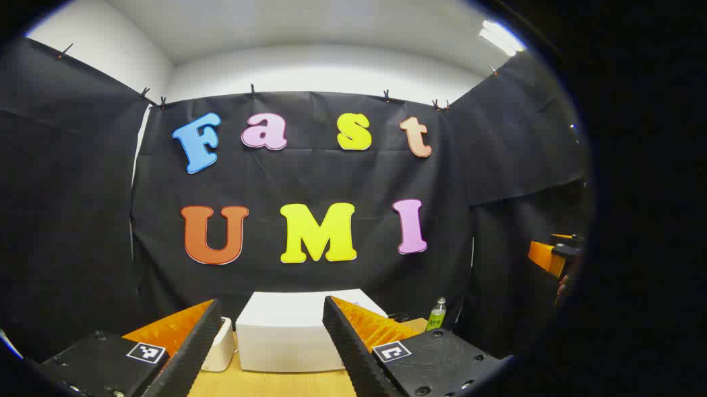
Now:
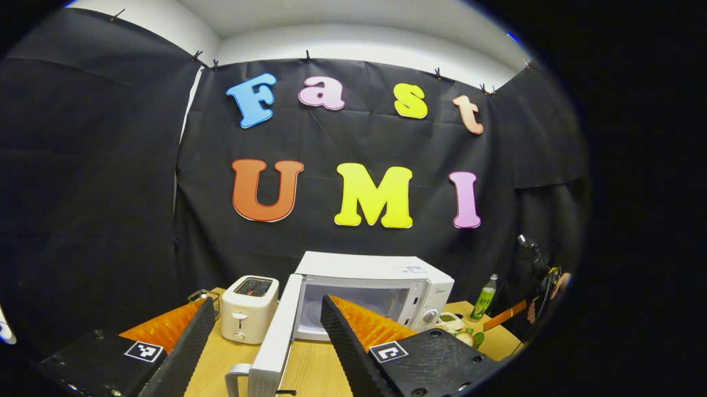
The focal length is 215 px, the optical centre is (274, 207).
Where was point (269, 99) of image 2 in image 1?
[214, 142]
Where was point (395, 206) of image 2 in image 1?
[338, 241]
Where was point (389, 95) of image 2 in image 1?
[333, 128]
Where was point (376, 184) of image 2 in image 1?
[319, 223]
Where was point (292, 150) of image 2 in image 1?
[237, 194]
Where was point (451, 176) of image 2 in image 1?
[395, 205]
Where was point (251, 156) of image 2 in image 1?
[198, 202]
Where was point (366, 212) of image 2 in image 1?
[310, 249]
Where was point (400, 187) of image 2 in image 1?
[342, 223]
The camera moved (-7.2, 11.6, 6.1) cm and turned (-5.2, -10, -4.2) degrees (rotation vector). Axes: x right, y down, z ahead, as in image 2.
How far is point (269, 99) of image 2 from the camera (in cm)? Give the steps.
Same point in image 1: (214, 142)
Lens distortion: too large to triangulate
Depth by eye ≈ 90.1 cm
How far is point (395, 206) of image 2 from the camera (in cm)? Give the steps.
Same point in image 1: (338, 241)
Lens distortion: too large to triangulate
Depth by eye ≈ 76.5 cm
